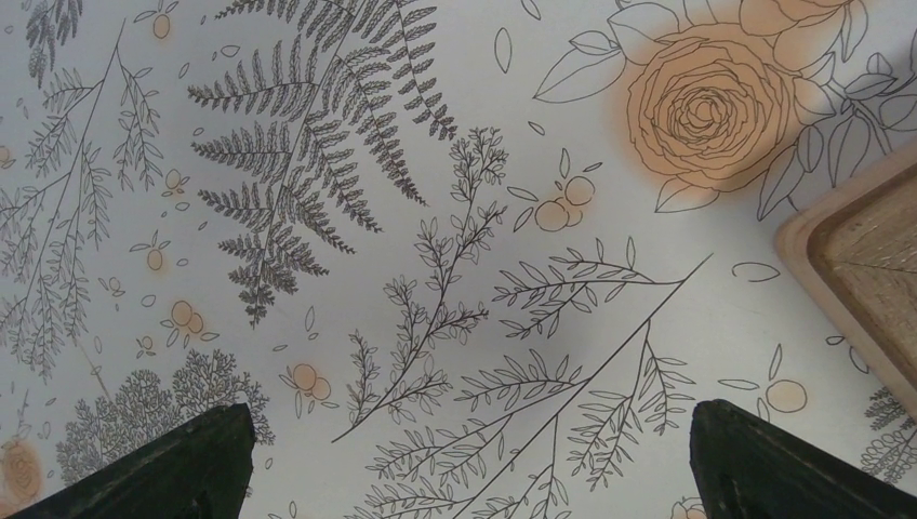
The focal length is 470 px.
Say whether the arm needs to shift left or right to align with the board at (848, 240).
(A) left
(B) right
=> B
